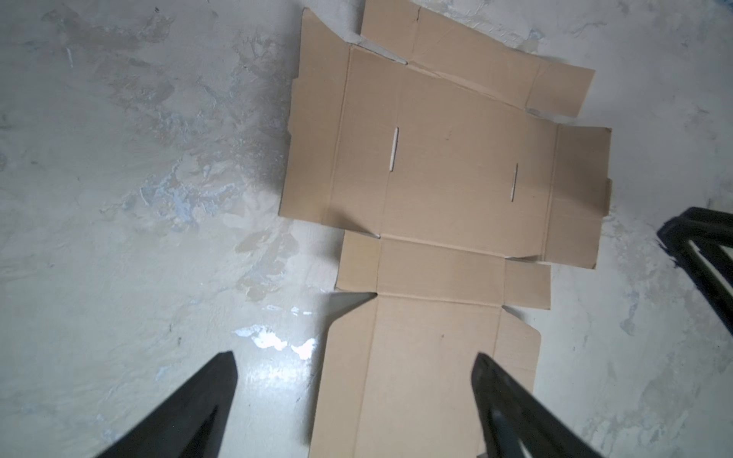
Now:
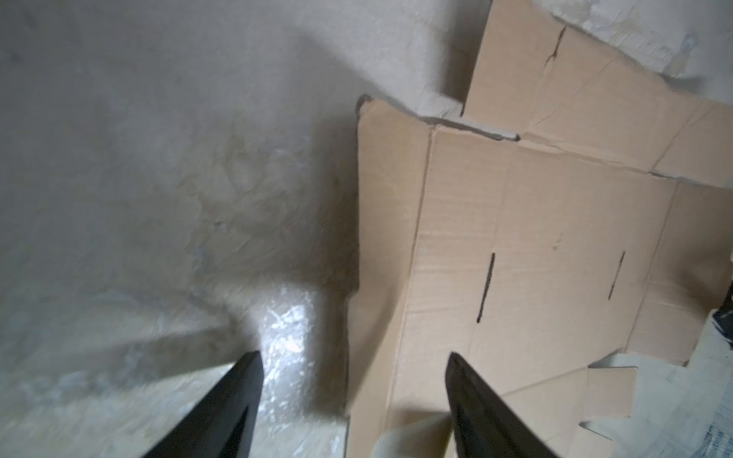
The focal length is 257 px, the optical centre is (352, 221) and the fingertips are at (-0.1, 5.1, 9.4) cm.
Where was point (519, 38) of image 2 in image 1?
[391, 7]
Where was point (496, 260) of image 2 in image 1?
[400, 132]
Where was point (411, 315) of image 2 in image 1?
[343, 148]
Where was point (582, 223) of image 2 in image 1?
[468, 130]
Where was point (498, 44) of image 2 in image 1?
[378, 8]
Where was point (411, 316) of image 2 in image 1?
[343, 149]
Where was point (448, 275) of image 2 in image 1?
[366, 130]
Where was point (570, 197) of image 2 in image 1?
[454, 109]
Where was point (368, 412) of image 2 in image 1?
[312, 198]
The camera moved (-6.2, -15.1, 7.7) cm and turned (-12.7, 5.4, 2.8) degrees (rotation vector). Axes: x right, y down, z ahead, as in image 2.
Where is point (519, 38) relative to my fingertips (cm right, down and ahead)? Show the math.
In image 1: (391, 7)
Lens distortion: small
Without the rotation = (391, 7) rotated by (12.7, -5.4, -2.8) degrees = (359, -112)
Shift in x = 359 − 519 = -160 px
Pixels from centre = 359 − 352 = 7 px
Depth = (focal length × move right − pixels from centre × move ahead) ÷ shift = (257 × (-6.2) − 7 × 7.7) ÷ (-160) = (-1593.4 − 53.9) ÷ (-160) = -1647.3 ÷ (-160) = 10.3 cm
Right of the camera ≈ 6.8 cm
Down from the camera ≈ -6.9 cm
From the fingertips = (right, down, depth) − fingertips = (6.8, -6.9, 10.3) − (-0.1, 5.1, 9.4) = (6.9, -12.0, 0.9) cm
Between the fingers? no
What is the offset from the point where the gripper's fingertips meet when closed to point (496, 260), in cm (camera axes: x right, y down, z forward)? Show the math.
In image 1: (400, 132)
Lens distortion: small
Without the rotation = (400, 132) rotated by (12.7, -5.4, -2.8) degrees = (373, 61)
Shift in y = 61 − 260 = -199 px
Pixels from centre = 61 − 221 = -160 px
Depth = (focal length × move down − pixels from centre × move ahead) ÷ shift = (257 × (-15.1) − (-160) × 7.7) ÷ (-199) = (-3880.7 − (-1232)) ÷ (-199) = -2648.7 ÷ (-199) = 13.3 cm
Right of the camera = (x − centre x) × depth ÷ focal length = (496 − 352) × 13.3 ÷ 257 = 7.5 cm
Down from the camera = (y − centre y) × depth ÷ focal length = (260 − 221) × 13.3 ÷ 257 = 2.0 cm
From the fingertips = (right, down, depth) − fingertips = (7.5, 2.0, 13.3) − (-0.1, 5.1, 9.4) = (7.6, -3.1, 3.9) cm
Between the fingers? no
